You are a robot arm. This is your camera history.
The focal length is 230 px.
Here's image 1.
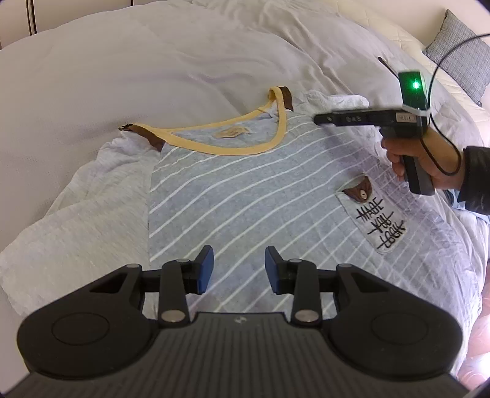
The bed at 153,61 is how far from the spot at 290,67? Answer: 11.7 inches
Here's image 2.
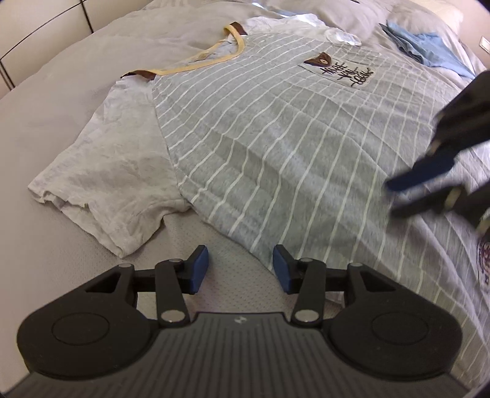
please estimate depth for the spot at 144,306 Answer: 5.1 inches
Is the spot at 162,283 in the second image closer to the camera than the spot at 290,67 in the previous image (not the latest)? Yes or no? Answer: yes
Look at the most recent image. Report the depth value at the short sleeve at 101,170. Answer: 7.8 inches
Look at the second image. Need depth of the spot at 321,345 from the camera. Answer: 1.8 inches
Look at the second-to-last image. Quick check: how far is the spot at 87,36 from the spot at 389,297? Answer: 29.5 inches
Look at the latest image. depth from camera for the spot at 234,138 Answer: 8.0 inches
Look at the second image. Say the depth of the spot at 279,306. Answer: 5.1 inches
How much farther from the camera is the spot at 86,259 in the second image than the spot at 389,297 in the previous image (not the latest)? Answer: 3.6 inches
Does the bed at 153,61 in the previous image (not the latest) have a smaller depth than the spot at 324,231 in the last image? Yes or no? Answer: no
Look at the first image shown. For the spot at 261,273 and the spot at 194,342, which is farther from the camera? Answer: the spot at 261,273
